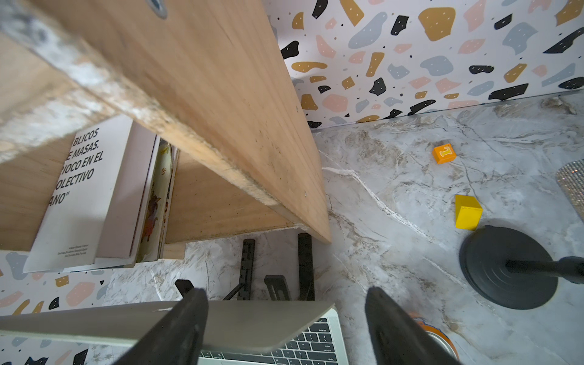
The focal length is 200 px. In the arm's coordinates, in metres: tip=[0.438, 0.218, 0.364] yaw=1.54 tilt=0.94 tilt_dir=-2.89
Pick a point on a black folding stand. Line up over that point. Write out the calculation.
Black folding stand: pixel (304, 265)
Spot straight below the gripper: (353, 285)
Offset right in the picture ≈ -0.090 m
Offset up in the picture ≈ 0.033 m
Picture right, in the arm's axes = (cos(yaw), sin(yaw)) = (cos(1.54), sin(1.54)) = (0.031, 1.000)
Picture up, in the arm's axes = (-sin(yaw), cos(yaw)) = (-1.000, 0.031)
Move = offset right × picture right + offset up × picture up = -0.090 × (0.031, 1.000) + 0.033 × (-1.000, 0.031) = (-0.036, -0.089) m
New position = tip + move = (0.438, 0.218) + (-0.036, -0.089) = (0.402, 0.129) m
Distance to move = √((-0.036)² + (-0.089)²) = 0.096 m
Lined up before the move (within 0.02 m)? 0.096 ≥ 0.02, so no
